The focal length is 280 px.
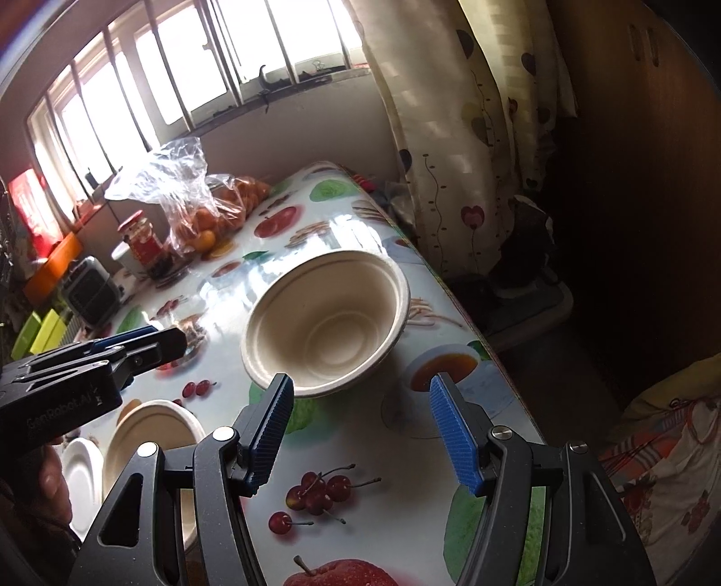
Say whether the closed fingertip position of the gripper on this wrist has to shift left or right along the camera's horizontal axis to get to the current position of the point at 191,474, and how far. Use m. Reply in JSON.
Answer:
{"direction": "left", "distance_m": 0.051}

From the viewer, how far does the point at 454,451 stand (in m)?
0.08

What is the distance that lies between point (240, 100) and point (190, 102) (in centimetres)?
14.1

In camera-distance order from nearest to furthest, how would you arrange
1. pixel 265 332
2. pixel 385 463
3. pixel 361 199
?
pixel 385 463 < pixel 265 332 < pixel 361 199

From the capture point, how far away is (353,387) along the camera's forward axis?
201mm

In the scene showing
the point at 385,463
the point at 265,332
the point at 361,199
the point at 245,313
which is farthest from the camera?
the point at 361,199

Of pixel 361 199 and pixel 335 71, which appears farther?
pixel 335 71

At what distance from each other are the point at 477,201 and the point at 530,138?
1.276 ft

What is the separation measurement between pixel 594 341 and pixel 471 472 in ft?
3.12

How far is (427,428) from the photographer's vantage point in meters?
0.16

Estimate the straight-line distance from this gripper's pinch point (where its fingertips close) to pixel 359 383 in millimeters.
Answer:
76

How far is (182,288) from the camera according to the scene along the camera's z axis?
0.39 m

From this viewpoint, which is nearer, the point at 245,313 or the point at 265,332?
the point at 265,332

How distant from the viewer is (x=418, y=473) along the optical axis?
14.6cm

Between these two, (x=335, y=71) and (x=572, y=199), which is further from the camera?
(x=572, y=199)

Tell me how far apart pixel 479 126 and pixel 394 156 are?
35.3 centimetres

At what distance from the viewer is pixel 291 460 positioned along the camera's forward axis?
174 millimetres

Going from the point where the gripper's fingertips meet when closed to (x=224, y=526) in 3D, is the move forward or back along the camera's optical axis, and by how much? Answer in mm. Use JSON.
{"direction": "back", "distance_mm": 89}

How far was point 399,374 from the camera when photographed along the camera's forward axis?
19.7cm

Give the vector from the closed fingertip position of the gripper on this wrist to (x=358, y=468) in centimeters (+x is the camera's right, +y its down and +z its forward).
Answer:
(-0.1, 6.9, 3.0)

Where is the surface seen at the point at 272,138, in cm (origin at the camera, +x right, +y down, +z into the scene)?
(-20.8, -40.4, 55.5)

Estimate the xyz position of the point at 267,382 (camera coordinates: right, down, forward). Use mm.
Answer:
(-59, 48, 166)

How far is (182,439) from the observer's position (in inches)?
6.93

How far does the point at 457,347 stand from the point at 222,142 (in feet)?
2.22

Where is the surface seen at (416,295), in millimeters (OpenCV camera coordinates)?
(50, -10, 242)

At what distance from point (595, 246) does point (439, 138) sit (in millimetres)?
540

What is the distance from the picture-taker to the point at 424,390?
183 millimetres
